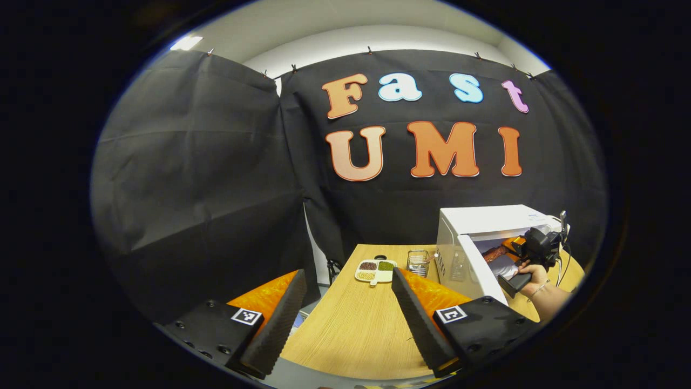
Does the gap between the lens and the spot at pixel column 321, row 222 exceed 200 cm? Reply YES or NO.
NO.

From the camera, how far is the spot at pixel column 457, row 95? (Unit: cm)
61.9

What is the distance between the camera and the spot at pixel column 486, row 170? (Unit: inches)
26.1

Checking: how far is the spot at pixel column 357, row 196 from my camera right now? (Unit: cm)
96.1

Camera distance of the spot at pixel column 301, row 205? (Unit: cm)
105.6

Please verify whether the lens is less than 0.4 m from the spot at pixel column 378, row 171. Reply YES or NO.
NO.

